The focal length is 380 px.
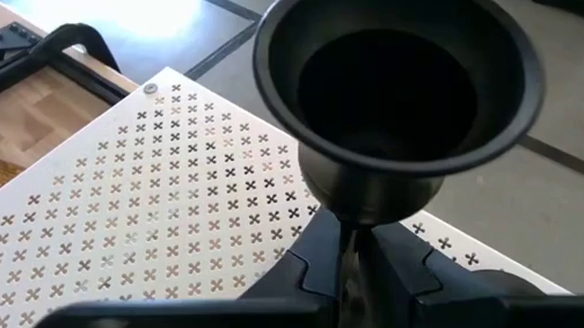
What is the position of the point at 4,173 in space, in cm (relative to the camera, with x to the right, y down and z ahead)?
(-26.1, 0.8, 36.0)

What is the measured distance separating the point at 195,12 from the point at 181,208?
6.391 ft

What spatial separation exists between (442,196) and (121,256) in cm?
127.5

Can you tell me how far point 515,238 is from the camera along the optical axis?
1.21 m

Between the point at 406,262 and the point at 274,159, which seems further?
the point at 274,159

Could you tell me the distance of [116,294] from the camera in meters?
0.19

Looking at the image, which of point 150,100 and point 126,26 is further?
point 126,26

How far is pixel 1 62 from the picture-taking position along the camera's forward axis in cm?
45.9

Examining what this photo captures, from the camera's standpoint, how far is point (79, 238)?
0.21 metres

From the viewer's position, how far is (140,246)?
204 millimetres

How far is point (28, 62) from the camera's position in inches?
18.18

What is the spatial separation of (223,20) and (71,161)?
5.972 feet

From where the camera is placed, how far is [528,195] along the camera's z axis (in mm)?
1299

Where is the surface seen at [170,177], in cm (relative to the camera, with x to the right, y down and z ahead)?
(-7.0, 0.8, 22.7)

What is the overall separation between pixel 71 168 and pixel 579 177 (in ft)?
5.39

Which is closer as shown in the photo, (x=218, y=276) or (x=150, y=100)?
(x=218, y=276)

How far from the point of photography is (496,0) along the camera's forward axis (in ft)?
6.39
